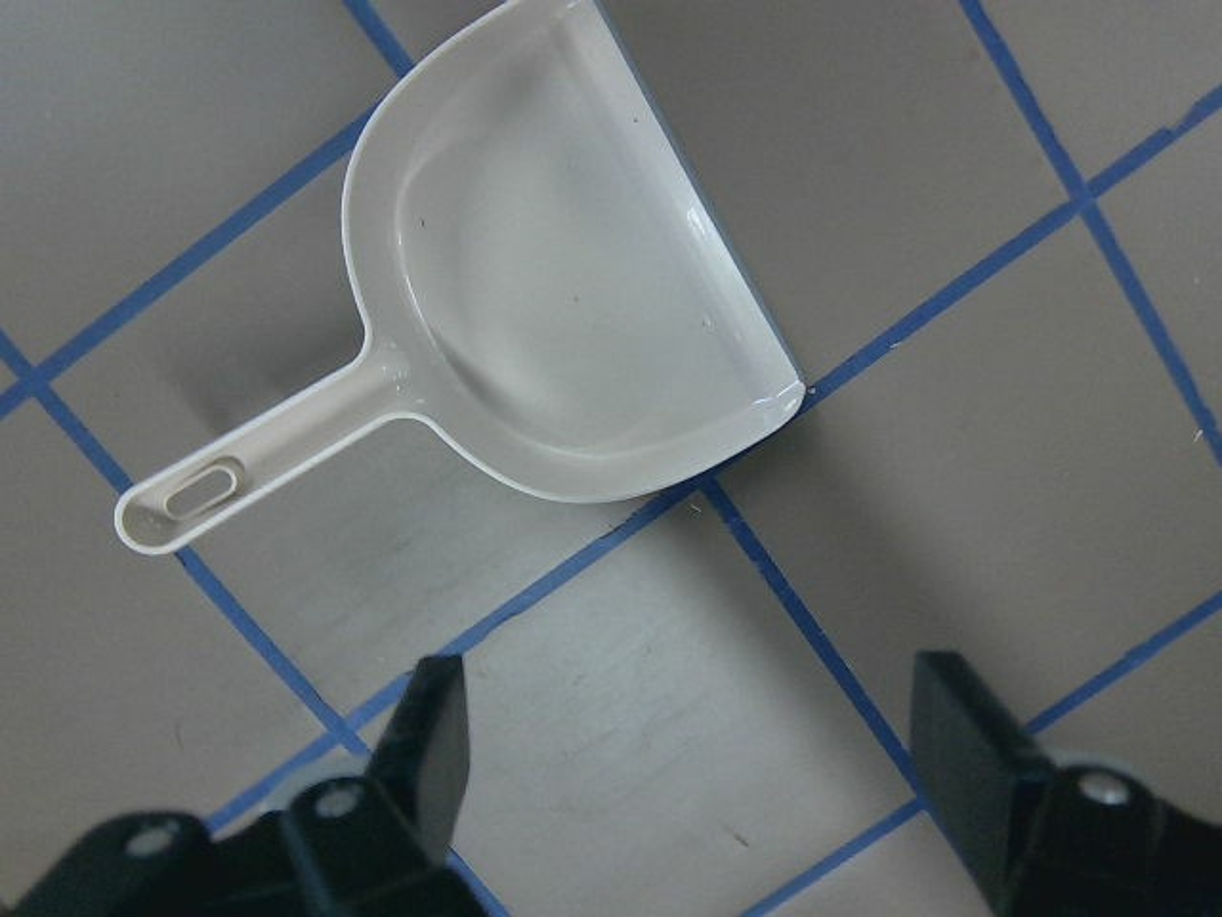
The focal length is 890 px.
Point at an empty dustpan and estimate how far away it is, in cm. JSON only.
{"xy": [554, 287], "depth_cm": 44.4}
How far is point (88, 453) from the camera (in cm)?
44.9
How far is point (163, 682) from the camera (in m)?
0.473
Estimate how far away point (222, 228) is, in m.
0.434
